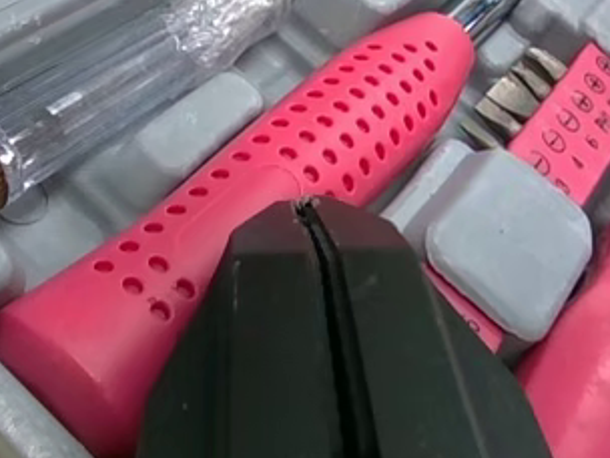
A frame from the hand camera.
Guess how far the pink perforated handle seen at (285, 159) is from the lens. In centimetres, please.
10.8 cm.
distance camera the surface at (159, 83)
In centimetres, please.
12.0 cm.
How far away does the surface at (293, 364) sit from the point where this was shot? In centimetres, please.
6.4 cm.
